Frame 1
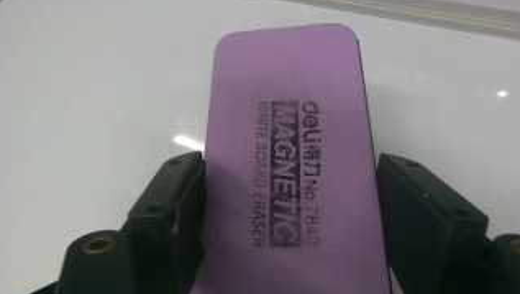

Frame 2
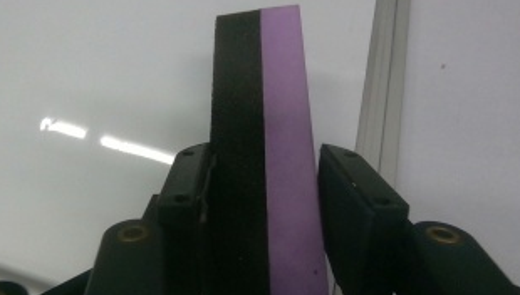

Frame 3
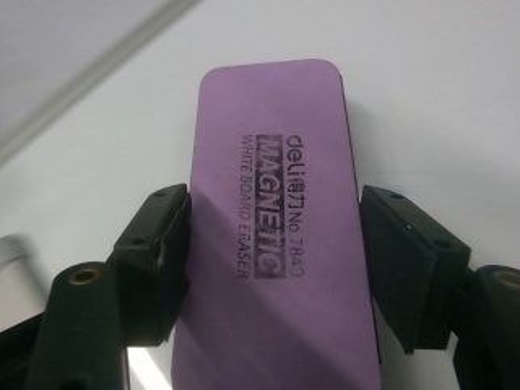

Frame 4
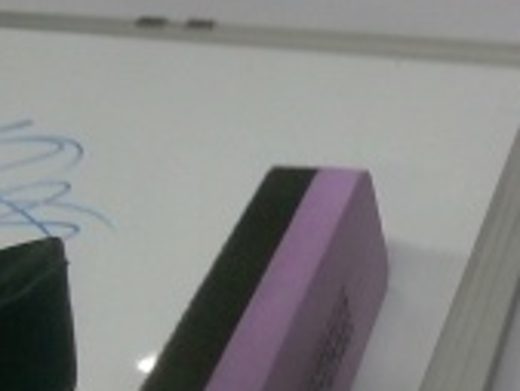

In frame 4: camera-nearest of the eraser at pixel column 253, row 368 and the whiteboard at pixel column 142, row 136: eraser
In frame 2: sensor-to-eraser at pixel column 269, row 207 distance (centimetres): 8.5
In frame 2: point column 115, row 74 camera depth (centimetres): 16.9
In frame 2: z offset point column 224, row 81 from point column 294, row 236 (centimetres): 2.1
